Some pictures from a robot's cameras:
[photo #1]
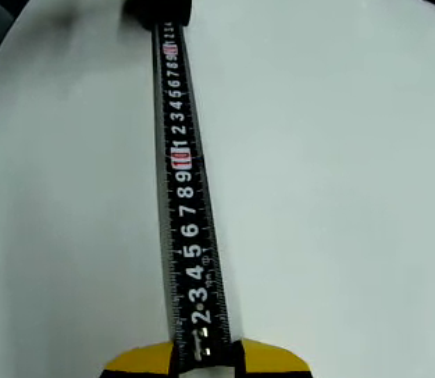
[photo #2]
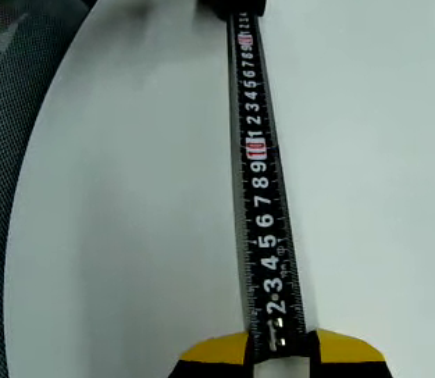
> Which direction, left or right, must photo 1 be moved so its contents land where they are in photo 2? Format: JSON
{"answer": "right"}
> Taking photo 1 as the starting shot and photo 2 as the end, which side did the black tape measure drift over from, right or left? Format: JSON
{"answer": "left"}
